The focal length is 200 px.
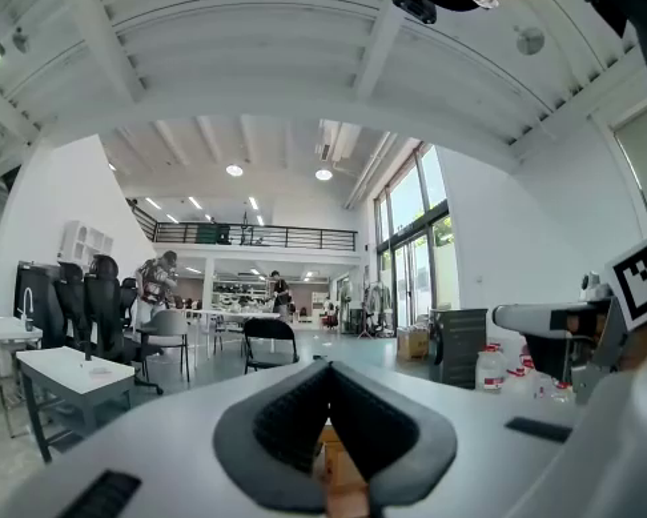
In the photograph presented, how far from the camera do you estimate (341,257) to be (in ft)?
21.239

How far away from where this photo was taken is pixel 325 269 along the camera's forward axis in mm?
6730

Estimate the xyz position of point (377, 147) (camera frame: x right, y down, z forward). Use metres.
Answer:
(1.355, -2.855, 4.670)

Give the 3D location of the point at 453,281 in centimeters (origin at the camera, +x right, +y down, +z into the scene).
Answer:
(226.1, 38.2, 312.7)

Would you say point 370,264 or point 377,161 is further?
point 370,264

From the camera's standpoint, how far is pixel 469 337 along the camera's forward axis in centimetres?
166.0

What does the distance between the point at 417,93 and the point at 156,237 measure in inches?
322.48

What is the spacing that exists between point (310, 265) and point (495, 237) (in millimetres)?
5230

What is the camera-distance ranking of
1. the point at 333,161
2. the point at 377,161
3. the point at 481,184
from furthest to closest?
the point at 333,161, the point at 377,161, the point at 481,184

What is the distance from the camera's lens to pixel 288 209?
274.04 inches

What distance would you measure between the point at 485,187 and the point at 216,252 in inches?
267.73

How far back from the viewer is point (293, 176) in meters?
6.928

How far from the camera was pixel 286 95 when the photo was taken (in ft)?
3.981

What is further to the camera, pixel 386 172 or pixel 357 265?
pixel 357 265

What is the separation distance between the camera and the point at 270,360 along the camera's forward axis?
5.203 ft

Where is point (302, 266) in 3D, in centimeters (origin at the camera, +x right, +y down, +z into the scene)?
(-69.2, 26.5, 669.0)

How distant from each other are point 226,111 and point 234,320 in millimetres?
2970

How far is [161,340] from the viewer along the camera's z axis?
1.585 metres

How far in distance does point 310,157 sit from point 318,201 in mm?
1627

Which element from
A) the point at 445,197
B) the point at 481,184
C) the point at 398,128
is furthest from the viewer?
the point at 445,197

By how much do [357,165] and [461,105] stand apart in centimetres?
483.6

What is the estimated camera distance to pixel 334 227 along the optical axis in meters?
6.949

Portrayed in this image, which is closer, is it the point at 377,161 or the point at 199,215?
the point at 377,161
